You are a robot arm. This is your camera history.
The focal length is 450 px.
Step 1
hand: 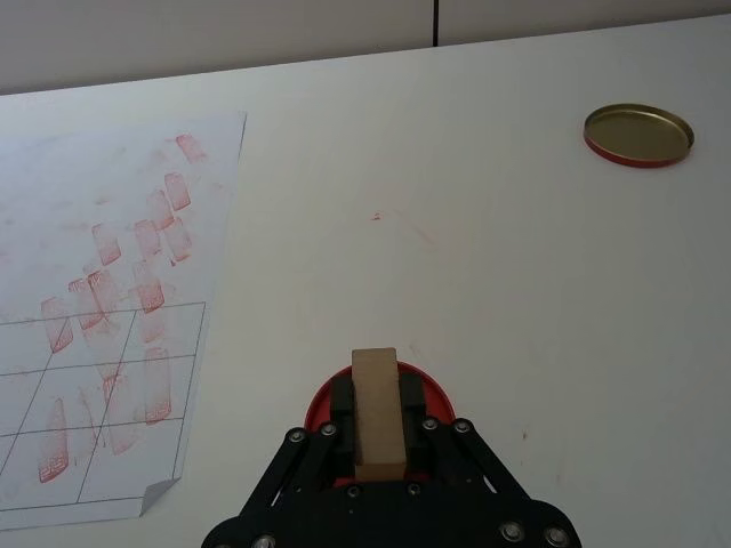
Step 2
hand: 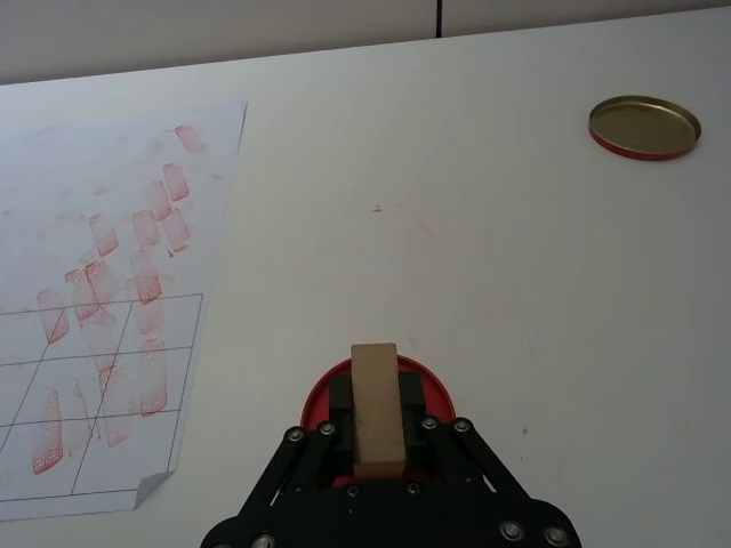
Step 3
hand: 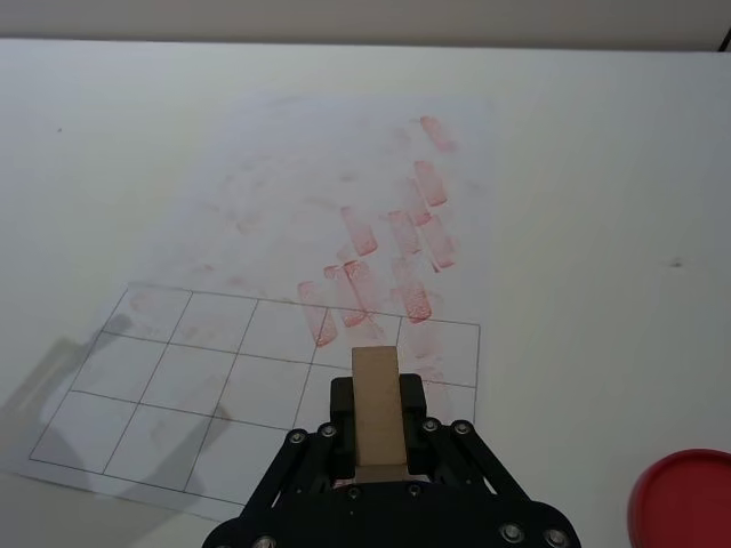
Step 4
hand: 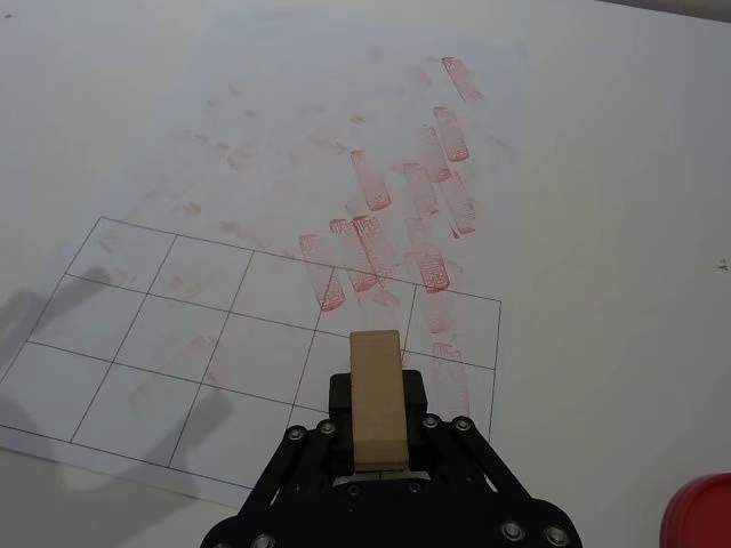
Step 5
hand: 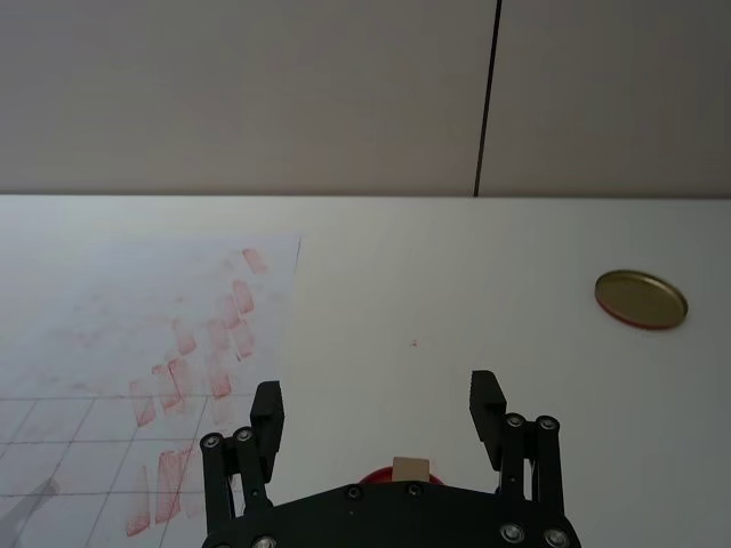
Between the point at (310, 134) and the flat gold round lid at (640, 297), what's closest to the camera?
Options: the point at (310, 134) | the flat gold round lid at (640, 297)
the flat gold round lid at (640, 297)
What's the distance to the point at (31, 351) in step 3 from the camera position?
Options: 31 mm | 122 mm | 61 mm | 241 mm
241 mm
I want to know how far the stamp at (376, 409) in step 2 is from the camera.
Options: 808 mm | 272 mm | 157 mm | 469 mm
157 mm
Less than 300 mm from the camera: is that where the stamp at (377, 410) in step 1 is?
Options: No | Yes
Yes
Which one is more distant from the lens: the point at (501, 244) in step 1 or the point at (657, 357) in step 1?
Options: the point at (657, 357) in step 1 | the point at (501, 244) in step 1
the point at (501, 244) in step 1
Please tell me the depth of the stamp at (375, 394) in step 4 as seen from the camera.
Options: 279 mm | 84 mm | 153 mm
153 mm
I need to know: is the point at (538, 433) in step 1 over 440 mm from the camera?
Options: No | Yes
No
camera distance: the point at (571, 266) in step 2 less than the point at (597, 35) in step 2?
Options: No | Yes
Yes
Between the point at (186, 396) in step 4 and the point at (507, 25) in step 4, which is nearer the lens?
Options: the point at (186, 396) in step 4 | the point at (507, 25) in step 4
the point at (186, 396) in step 4
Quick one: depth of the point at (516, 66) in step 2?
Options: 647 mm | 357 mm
357 mm
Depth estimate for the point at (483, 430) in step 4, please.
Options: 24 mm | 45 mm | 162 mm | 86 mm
162 mm
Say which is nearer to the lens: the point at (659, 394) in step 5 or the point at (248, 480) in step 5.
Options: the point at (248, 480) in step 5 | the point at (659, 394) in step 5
the point at (248, 480) in step 5
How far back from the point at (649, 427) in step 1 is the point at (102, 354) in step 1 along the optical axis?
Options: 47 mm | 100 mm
47 mm
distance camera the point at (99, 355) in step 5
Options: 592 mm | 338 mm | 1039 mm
338 mm
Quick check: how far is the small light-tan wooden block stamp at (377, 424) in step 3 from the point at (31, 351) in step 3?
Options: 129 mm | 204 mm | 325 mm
204 mm
